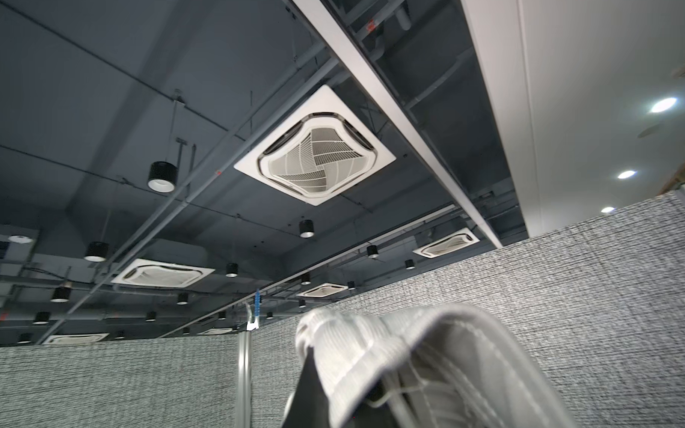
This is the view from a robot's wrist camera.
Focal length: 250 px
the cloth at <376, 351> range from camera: 74 mm
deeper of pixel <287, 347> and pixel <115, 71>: Pixel <115, 71>
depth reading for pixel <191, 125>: 2577 mm
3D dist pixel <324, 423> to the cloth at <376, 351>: 21 mm
